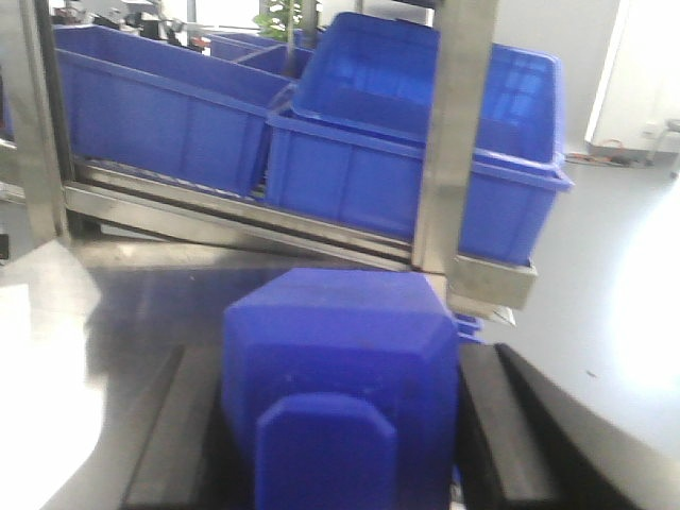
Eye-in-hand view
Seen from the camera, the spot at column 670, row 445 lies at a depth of 137.4 cm.
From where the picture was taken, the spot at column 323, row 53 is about 88.0 cm away.
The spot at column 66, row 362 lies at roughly 52.6 cm from the camera.
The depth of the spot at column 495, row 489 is 7.2 cm.
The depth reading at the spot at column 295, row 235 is 81.6 cm.
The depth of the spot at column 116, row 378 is 50.9 cm.
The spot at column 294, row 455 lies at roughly 7.5 cm from the camera.
